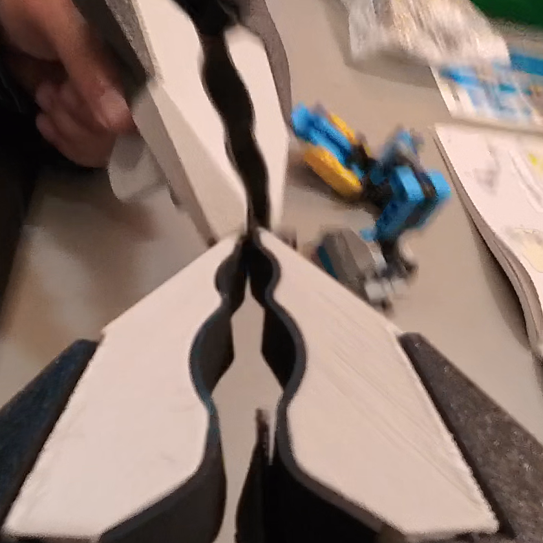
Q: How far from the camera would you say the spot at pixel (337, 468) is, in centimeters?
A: The depth is 7.1 centimeters.
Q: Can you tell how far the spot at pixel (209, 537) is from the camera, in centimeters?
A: The spot at pixel (209, 537) sits about 7.5 centimeters away.
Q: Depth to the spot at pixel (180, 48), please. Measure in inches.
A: Maybe 6.9 inches.
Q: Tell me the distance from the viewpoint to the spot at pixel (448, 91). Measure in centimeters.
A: About 43.8 centimeters from the camera.
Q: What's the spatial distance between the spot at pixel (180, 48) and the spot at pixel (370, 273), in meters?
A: Straight line: 0.147 meters.
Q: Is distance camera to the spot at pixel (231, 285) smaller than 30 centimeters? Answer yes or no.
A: Yes
